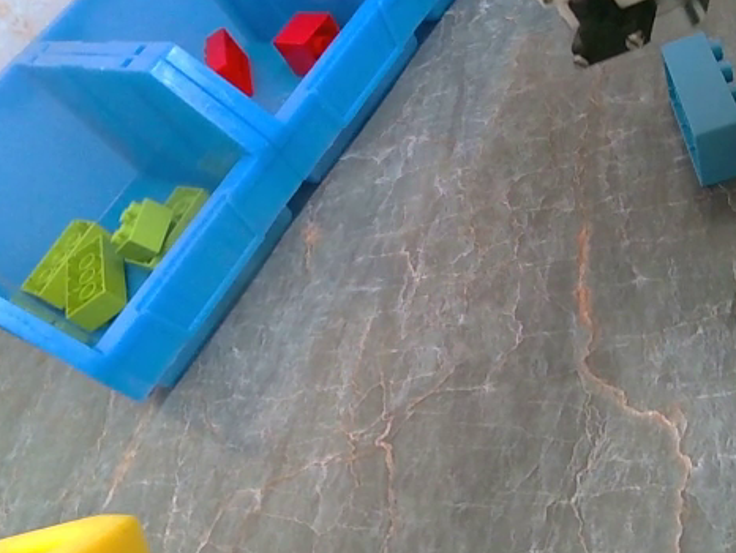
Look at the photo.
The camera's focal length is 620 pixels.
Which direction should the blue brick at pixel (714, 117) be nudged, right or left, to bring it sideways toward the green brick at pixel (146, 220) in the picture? left
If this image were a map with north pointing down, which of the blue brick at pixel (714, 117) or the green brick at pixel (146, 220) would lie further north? the green brick
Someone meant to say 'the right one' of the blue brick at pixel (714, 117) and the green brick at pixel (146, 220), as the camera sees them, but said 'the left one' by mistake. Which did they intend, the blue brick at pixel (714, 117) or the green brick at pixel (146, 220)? the blue brick
